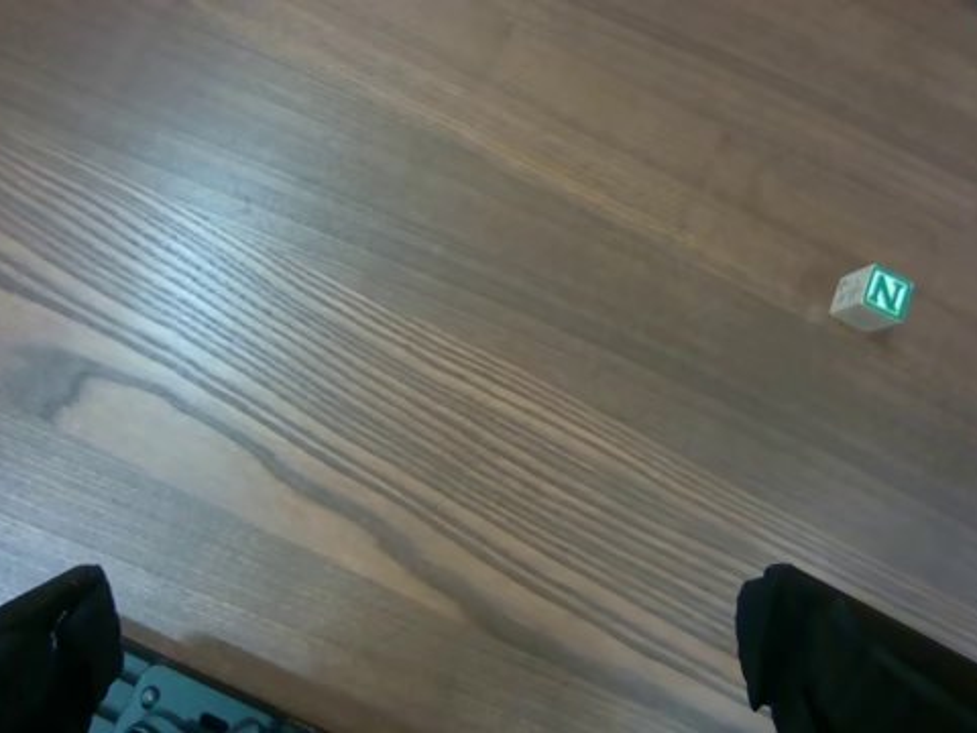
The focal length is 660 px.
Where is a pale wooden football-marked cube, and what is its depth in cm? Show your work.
Location: (874, 292)
Opposite edges: (858, 328), (887, 269)
Size in the image = sqrt((887 - 858)**2 + (328 - 269)**2) = 66 px
Actual size ~ 4.0 cm
Distance from the camera = focal length * actual size / size in the image = 660 * 4.0 / 66 = 40.0 cm
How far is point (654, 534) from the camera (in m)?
0.402
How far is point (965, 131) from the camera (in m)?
0.476
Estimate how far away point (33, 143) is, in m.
0.407
